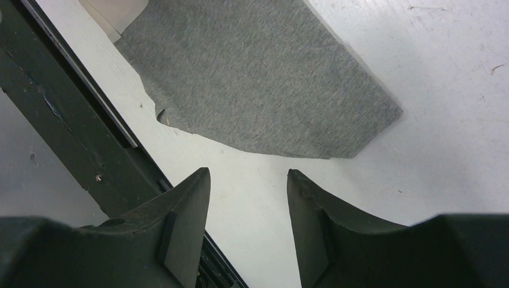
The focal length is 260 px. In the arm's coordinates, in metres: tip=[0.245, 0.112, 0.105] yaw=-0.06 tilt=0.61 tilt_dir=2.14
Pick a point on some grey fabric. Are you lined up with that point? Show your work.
Grey fabric: pixel (258, 78)
Where the gripper would land if lowered vertically: (290, 125)
Error right in the picture ≈ -0.030 m
Error up in the picture ≈ 0.039 m
Picture right, in the arm's axes = (cos(yaw), sin(yaw)) = (cos(-0.06), sin(-0.06)) = (0.998, -0.060)
Picture up, in the arm's axes = (-sin(yaw), cos(yaw)) = (0.060, 0.998)
Move = error right × picture right + error up × picture up = -0.030 × (0.998, -0.060) + 0.039 × (0.060, 0.998) = (-0.028, 0.041) m
New position = tip + move = (0.245, 0.112) + (-0.028, 0.041) = (0.217, 0.153) m
Length of the move = √((-0.028)² + 0.041²) = 0.050 m
Lined up (within 0.02 m)? 0.050 ≥ 0.02, so no
